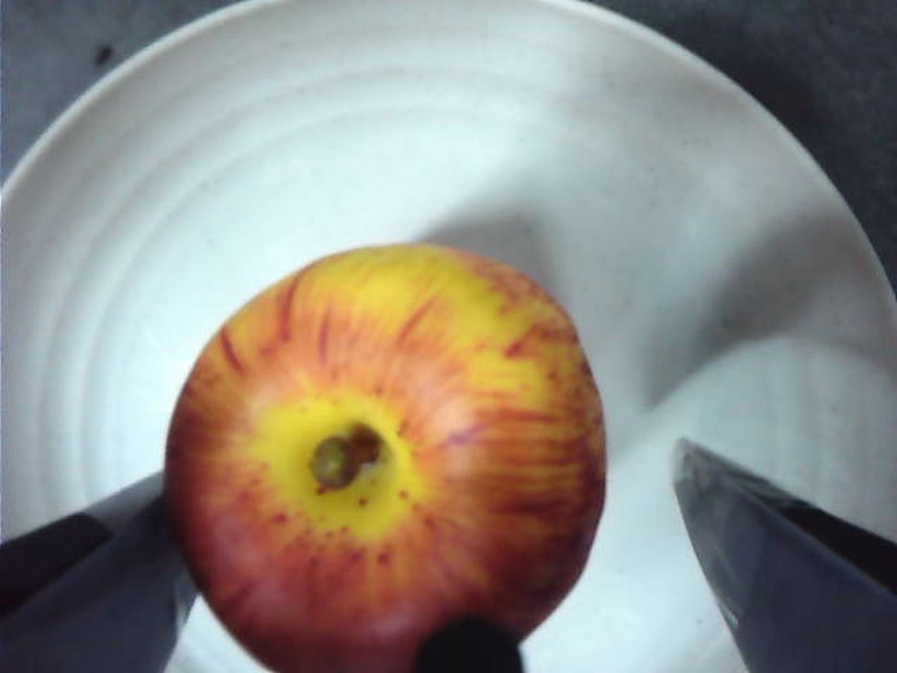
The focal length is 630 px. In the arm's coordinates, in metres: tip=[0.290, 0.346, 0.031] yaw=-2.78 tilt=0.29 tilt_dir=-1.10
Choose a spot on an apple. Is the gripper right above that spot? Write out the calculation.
Apple: at (386, 456)
Where the gripper would land: (459, 456)
Offset right in the image ≈ -0.009 m
Offset up in the image ≈ 0.013 m
Image right, in the arm's axes = (cos(yaw), sin(yaw)) = (cos(-2.78), sin(-2.78)) = (-0.935, -0.354)
Image up, in the arm's axes = (-sin(yaw), cos(yaw)) = (0.354, -0.935)
Move = offset right · image right + offset up · image up = -0.009 · (-0.935, -0.354) + 0.013 · (0.354, -0.935) = (0.013, -0.009) m
New position = tip + move = (0.290, 0.346) + (0.013, -0.009) = (0.303, 0.337) m
Distance to move = √(0.013² + (-0.009)²) = 0.016 m
Lined up (within 0.02 m)? 0.016 < 0.02, so yes
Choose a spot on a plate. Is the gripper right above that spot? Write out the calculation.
Plate: at (631, 170)
Where the gripper would land: (459, 456)
Offset right in the image ≈ 0.036 m
Offset up in the image ≈ 0.061 m
Image right, in the arm's axes = (cos(yaw), sin(yaw)) = (cos(-2.78), sin(-2.78)) = (-0.935, -0.354)
Image up, in the arm's axes = (-sin(yaw), cos(yaw)) = (0.354, -0.935)
Move = offset right · image right + offset up · image up = 0.036 · (-0.935, -0.354) + 0.061 · (0.354, -0.935) = (-0.012, -0.070) m
New position = tip + move = (0.290, 0.346) + (-0.012, -0.070) = (0.278, 0.276) m
Distance to move = √((-0.012)² + (-0.070)²) = 0.071 m
Lined up (within 0.02 m)? 0.071 ≥ 0.02, so no
